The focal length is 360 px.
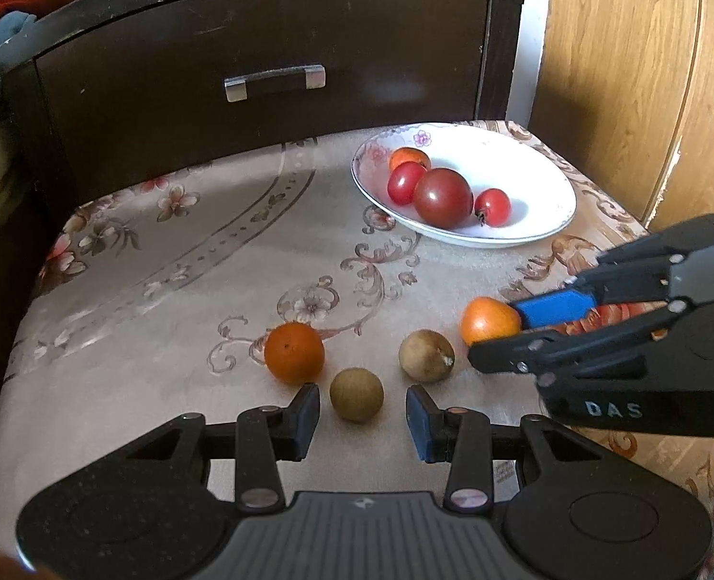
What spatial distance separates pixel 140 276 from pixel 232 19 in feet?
0.759

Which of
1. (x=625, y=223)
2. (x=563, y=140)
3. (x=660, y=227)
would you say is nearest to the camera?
(x=625, y=223)

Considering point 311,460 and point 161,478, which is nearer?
point 161,478

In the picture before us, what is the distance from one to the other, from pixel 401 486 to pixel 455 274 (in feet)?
0.464

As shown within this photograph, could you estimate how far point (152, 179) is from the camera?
0.299 m

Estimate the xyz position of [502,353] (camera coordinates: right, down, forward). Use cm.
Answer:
(7.0, 3.0, 15.8)

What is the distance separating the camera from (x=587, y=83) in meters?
0.601

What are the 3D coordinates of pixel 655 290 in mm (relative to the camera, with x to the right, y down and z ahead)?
(139, -2, 123)

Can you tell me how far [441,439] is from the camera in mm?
98

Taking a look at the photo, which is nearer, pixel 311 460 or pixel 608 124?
pixel 311 460

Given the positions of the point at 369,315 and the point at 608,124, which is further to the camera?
the point at 608,124

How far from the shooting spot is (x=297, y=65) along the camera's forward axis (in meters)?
0.281

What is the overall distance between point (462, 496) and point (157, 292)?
0.233m

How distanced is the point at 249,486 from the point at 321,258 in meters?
0.193

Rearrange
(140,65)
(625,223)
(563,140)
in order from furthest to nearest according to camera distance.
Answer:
(563,140) → (625,223) → (140,65)

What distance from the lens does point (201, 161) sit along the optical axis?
1.026ft

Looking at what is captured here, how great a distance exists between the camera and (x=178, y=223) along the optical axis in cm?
27.4

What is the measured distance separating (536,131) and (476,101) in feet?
2.072

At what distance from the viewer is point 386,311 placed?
0.701 ft

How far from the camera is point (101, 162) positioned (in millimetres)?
267

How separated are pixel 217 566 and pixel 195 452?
1.51 inches

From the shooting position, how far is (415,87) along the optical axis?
0.330 m

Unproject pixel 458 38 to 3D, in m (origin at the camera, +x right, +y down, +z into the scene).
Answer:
(0.105, -0.269, 0.298)
